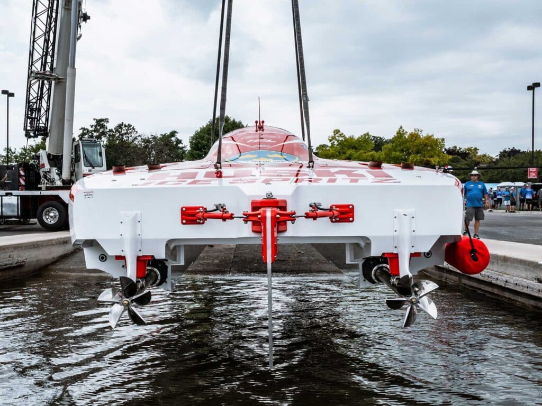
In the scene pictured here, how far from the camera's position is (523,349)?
4.89 metres

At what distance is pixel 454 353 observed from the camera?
15.5ft

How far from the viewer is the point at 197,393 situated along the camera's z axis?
3.80 meters

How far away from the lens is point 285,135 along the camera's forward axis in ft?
22.6

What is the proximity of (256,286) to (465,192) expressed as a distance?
7010 mm

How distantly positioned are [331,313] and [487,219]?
19.3m

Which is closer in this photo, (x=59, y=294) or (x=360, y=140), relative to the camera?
(x=59, y=294)

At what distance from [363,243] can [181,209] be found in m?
1.45

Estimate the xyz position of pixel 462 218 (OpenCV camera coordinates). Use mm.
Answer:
(1494, 122, 4383)

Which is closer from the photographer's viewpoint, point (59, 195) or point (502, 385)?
point (502, 385)

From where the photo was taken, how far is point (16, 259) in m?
9.59

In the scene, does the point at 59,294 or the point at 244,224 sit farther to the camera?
the point at 59,294

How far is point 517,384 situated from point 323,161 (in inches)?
124

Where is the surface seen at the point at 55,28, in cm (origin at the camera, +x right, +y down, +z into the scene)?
(-712, -576, 1853)

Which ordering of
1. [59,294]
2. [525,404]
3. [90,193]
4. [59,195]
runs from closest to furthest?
1. [525,404]
2. [90,193]
3. [59,294]
4. [59,195]

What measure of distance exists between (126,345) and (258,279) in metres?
3.89

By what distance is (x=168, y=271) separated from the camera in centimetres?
480

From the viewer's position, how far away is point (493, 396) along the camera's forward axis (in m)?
3.73

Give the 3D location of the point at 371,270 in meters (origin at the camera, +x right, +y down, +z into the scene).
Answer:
(0.84, 0.57, 4.69)

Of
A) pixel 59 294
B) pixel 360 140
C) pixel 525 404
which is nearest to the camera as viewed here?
pixel 525 404

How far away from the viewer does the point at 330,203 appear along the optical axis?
4250mm

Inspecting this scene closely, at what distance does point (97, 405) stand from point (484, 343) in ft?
11.0

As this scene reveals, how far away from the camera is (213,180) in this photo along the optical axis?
4520 mm
